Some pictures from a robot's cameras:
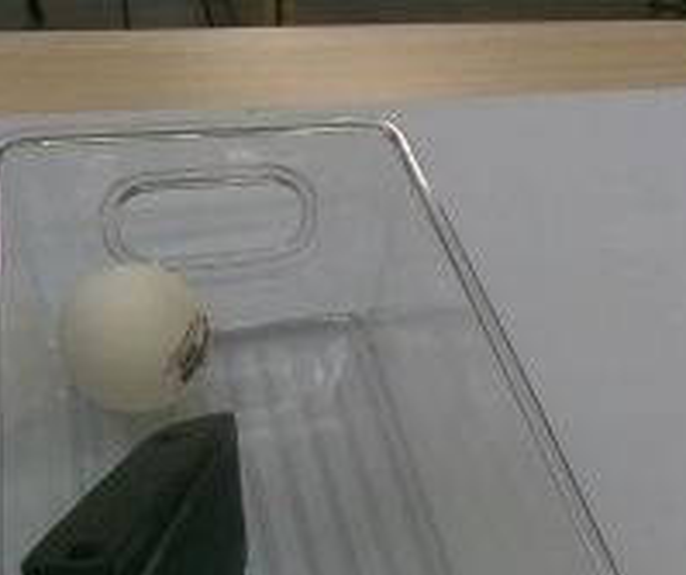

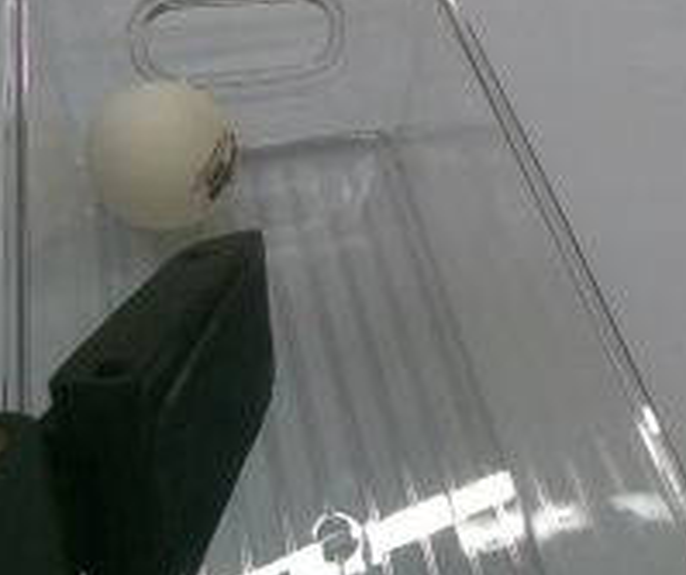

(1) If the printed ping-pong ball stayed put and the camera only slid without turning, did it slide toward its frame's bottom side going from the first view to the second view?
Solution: yes
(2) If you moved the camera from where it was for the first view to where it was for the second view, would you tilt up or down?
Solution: down
